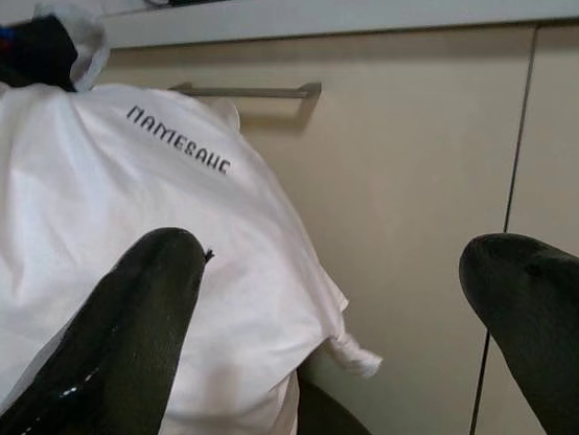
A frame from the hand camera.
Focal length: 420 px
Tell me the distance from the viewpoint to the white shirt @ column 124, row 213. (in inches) 8.4 inches
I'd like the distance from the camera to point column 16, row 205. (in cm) 19.9 centimeters
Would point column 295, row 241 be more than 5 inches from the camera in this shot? yes
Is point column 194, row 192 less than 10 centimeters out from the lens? no
